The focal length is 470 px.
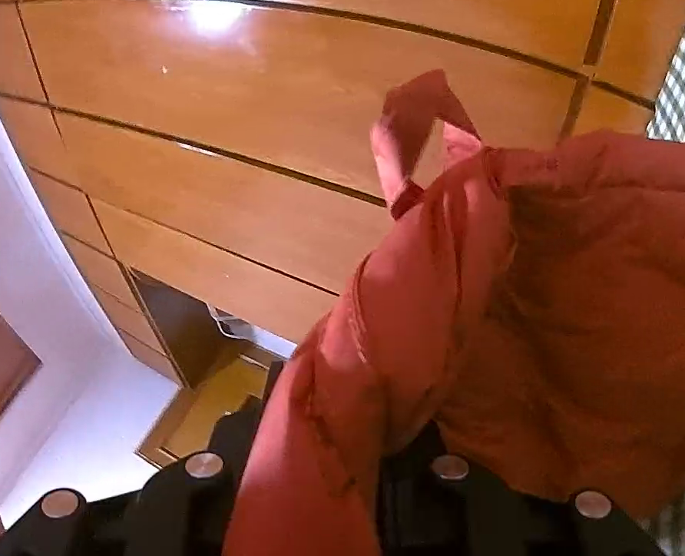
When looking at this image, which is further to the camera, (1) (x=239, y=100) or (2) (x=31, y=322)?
(2) (x=31, y=322)

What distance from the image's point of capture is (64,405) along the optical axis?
298.8 centimetres

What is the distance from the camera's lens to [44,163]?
156.3cm

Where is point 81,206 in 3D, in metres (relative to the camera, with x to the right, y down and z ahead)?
(-1.033, -0.279, 1.666)

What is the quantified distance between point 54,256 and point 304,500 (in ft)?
9.255

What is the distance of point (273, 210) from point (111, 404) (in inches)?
106.98

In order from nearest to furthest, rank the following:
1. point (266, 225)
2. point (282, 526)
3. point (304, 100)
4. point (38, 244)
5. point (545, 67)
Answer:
1. point (282, 526)
2. point (545, 67)
3. point (304, 100)
4. point (266, 225)
5. point (38, 244)

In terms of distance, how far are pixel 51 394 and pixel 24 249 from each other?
1.262m

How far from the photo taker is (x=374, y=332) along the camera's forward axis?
9.4cm

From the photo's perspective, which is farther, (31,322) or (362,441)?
(31,322)

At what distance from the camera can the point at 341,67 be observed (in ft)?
2.520

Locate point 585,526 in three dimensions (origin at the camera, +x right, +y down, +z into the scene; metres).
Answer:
(0.043, 0.043, 0.066)

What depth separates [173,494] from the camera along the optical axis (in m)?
0.075

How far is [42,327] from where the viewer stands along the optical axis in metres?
2.524

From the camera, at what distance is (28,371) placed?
256.2 centimetres

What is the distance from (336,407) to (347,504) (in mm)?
19

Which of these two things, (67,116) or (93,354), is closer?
(67,116)

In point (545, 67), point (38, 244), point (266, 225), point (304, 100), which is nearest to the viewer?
point (545, 67)

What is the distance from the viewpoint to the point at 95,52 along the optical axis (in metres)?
0.990

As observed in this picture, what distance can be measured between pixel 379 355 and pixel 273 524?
0.038 m

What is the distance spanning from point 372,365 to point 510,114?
721 mm

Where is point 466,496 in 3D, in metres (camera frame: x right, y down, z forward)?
(0.023, 0.039, 0.077)

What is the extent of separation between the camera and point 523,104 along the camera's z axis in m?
0.676
